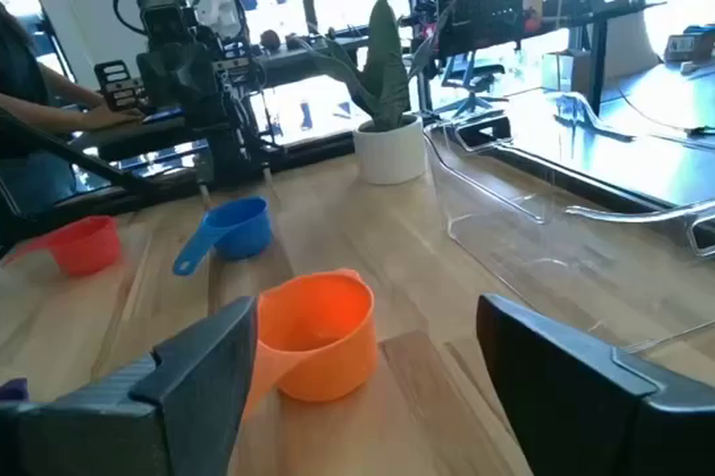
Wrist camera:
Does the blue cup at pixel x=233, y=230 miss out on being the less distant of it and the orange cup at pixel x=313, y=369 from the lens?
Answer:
yes
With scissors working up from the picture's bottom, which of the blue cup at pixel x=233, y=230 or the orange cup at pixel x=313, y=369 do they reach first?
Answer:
the orange cup
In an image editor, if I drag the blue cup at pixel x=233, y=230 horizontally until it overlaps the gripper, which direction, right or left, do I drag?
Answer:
right
